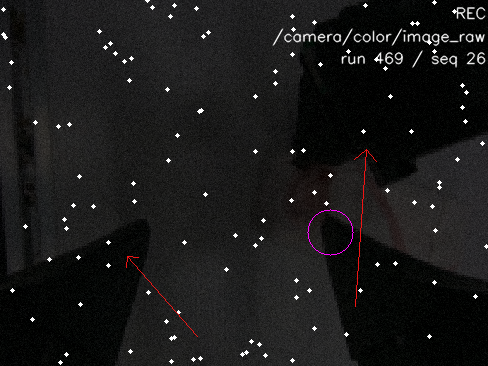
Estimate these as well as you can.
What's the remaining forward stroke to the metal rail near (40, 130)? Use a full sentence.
In the gripper's forward direction, the gap from the tips to the metal rail near (40, 130) measures 6.2 centimeters.
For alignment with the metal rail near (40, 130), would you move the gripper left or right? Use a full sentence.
The side of the gripper that the metal rail near (40, 130) is on is the left.
